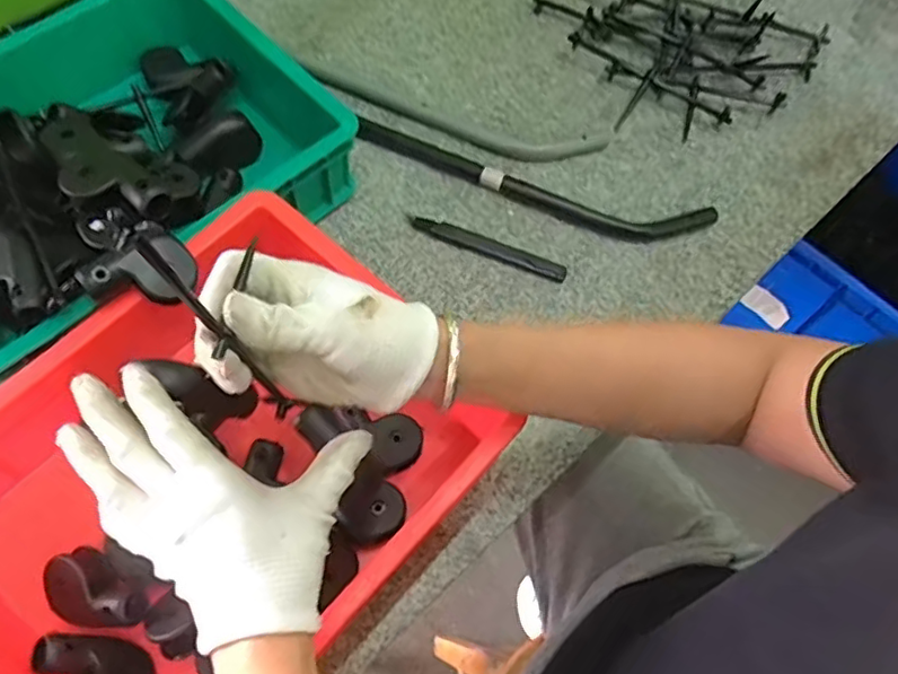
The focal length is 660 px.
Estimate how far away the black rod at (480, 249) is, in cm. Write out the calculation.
Edge pixels: (408, 219), (567, 275)
Physical size ≈ 14.8 cm
Size in pixels = sqrt((567 - 408)^2 + (275 - 219)^2) = 169 px
Distance from the camera = focal length * physical size / size in pixels = 660 * 14.8 / 169 = 57.8 cm
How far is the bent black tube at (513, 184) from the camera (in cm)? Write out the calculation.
Edge pixels: (357, 134), (712, 225)
Physical size ≈ 33.6 cm
Size in pixels = sqrt((712 - 357)^2 + (225 - 134)^2) = 366 px
Distance from the camera = focal length * physical size / size in pixels = 660 * 33.6 / 366 = 60.6 cm
